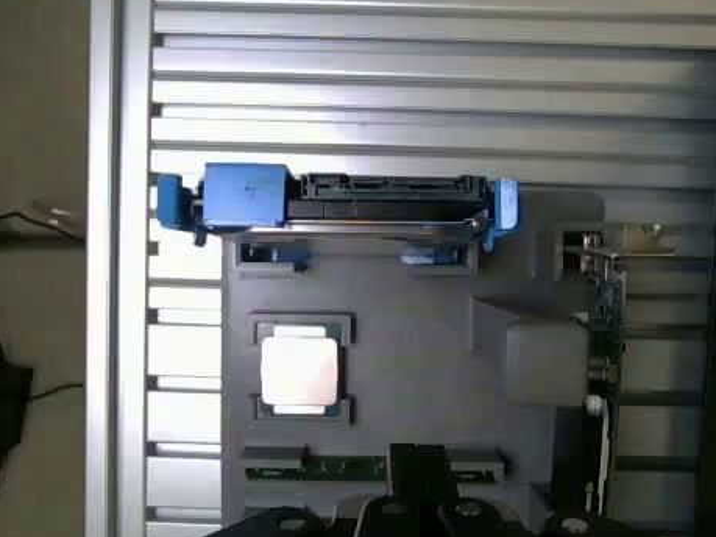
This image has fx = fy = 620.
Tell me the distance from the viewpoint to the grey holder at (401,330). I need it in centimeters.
34.9 centimeters.
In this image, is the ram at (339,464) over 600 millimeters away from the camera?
Nope.
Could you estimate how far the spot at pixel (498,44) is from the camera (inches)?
14.0 inches.
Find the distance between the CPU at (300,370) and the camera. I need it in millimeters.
338 millimeters.
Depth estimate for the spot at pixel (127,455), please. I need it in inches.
14.3 inches.
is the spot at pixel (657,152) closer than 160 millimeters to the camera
Nope.
